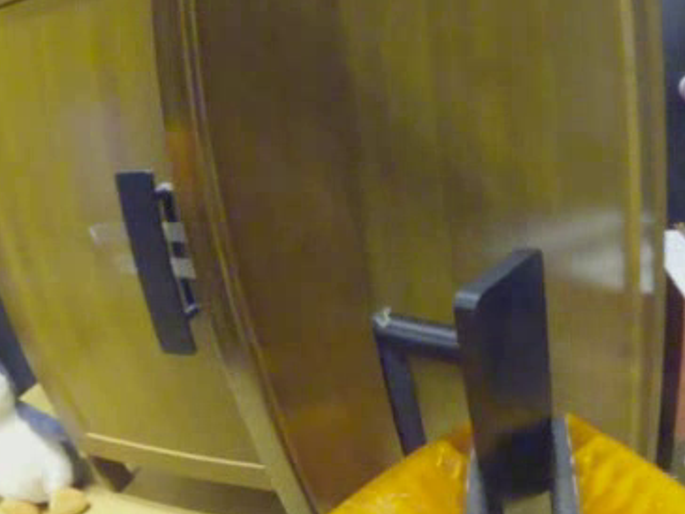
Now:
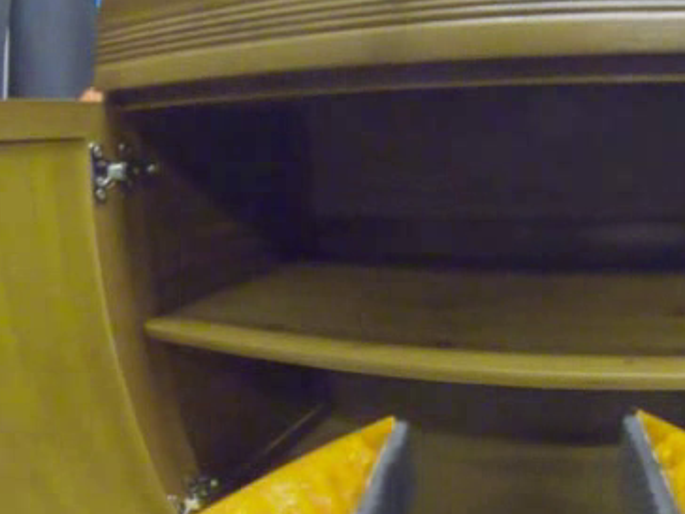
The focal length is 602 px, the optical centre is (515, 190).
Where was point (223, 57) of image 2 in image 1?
out of view
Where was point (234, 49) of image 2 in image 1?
out of view
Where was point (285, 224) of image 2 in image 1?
hidden
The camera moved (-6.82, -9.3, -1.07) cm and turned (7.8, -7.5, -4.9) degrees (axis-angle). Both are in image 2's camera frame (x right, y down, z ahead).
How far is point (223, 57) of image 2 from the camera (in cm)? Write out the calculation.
Match in image 1: out of view, so can't triangulate
Depth by eye ≈ 35.8 cm
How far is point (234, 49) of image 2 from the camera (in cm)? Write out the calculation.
Match in image 1: out of view, so can't triangulate
Depth by eye ≈ 35.8 cm
